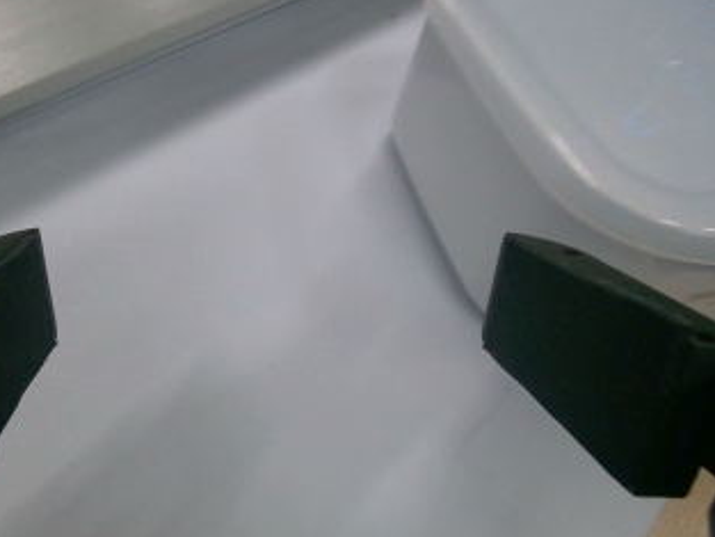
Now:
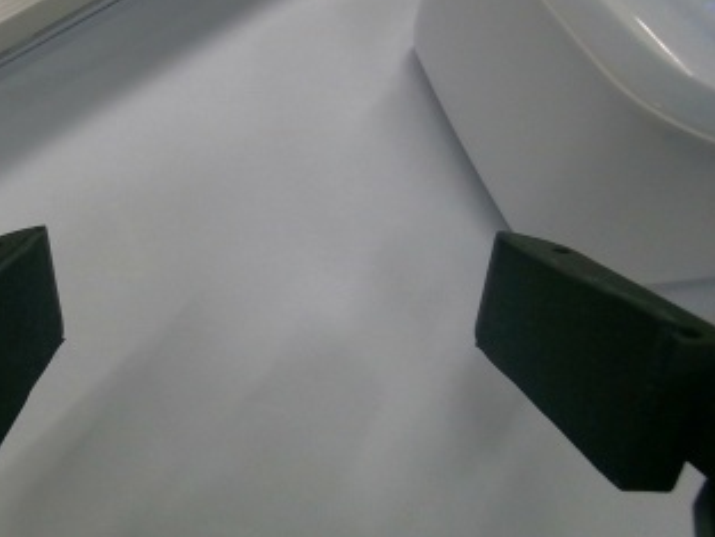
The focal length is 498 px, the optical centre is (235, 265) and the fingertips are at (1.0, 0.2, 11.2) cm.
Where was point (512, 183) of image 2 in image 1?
[472, 258]
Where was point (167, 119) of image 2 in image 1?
[174, 177]
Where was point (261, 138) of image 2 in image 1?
[256, 201]
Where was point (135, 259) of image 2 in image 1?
[142, 297]
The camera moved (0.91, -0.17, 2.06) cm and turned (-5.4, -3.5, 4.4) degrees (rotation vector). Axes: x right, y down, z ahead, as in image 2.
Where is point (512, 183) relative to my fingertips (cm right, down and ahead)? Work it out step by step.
Same point in image 1: (472, 258)
Lens distortion: small
With the camera's turn undone = (472, 258) rotated by (5.4, 3.5, -4.4) degrees = (509, 190)
Shift in y = 190 - 183 = 7 px, too small to triangulate
Estimated depth ≈ 12.9 cm
Right of the camera = (x - centre x) × depth / focal length = (512 - 235) × 12.9 / 498 = 7.2 cm
Down from the camera = (y - centre y) × depth / focal length = (183 - 265) × 12.9 / 498 = -2.1 cm
From the fingertips = (right, down, depth) - fingertips = (7.2, -2.1, 12.9) - (1.0, 0.2, 11.2) = (6.2, -2.3, 1.7) cm
Is that point where the fingertips would close? no
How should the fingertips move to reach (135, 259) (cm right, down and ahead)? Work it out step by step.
Same point in image 1: (142, 297)
Lens distortion: small
With the camera's turn undone = (142, 297) rotated by (5.4, 3.5, -4.4) degrees = (174, 256)
Shift in x = 174 - 135 = 39 px
Pixels from centre = 174 - 235 = -61 px
Depth = (focal length × move right - pixels from centre × move ahead) / shift = (498 × 0.91 - (-61) × 2.06) / 39 = (453.18 - (-125.66)) / 39 = 578.84 / 39 = 14.8 cm
Right of the camera = (x - centre x) × depth / focal length = (135 - 235) × 14.8 / 498 = -3.0 cm
Down from the camera = (y - centre y) × depth / focal length = (259 - 265) × 14.8 / 498 = -0.2 cm
From the fingertips = (right, down, depth) - fingertips = (-3.0, -0.2, 14.8) - (1.0, 0.2, 11.2) = (-4.0, -0.4, 3.6) cm
Is that point where the fingertips would close? no
